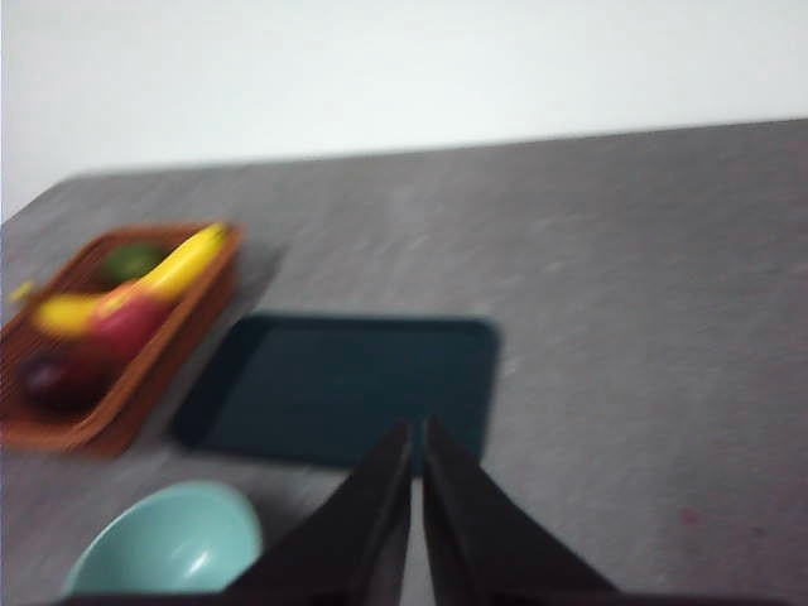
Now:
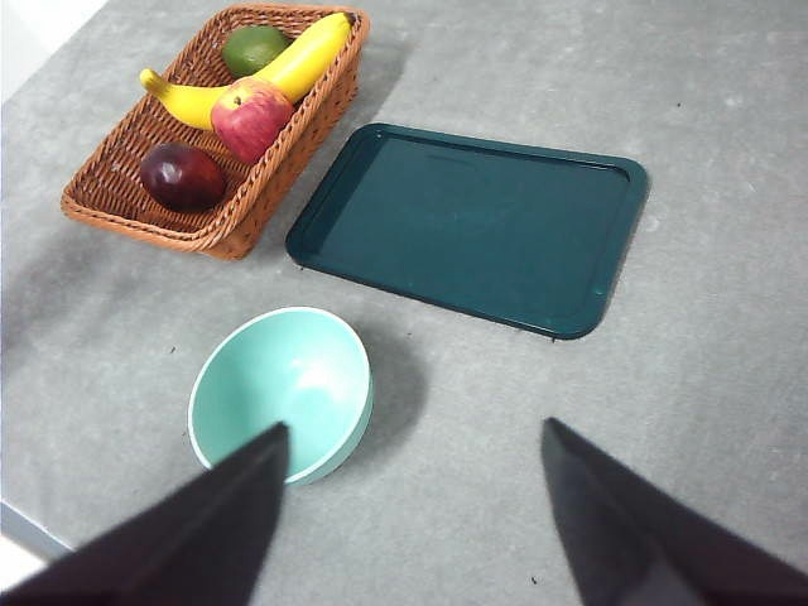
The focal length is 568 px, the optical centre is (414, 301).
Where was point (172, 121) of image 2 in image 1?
[49, 331]
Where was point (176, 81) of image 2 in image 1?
[52, 297]
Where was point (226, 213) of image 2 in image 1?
[105, 406]
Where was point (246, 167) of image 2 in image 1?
[125, 363]
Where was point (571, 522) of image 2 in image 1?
on the gripper
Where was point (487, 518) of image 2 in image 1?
out of view
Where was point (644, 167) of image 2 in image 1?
[495, 323]
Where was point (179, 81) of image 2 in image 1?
[56, 297]
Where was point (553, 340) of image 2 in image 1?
hidden
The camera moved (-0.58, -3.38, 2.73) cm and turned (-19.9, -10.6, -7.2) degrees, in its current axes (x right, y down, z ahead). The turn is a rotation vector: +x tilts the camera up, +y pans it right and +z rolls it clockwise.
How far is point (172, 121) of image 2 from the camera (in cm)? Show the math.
Same point in image 1: (49, 331)
Lens distortion: small
With the camera's turn undone = (49, 331) rotated by (19.9, 10.6, 7.2) degrees = (180, 97)
Parallax in y = 97 - 121 = -24 px
Pixels from centre = 97 - 301 = -204 px
Depth = (focal length * move down - pixels from centre * move ahead) / parallax = (568 * (-3.38) - (-204) * 2.73) / (-24) = (-1919.84 - (-556.92)) / (-24) = -1362.92 / (-24) = 56.8 cm
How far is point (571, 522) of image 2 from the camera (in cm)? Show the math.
Same point in image 1: it moves with the camera, so can't triangulate
Estimated depth: about 10.3 cm
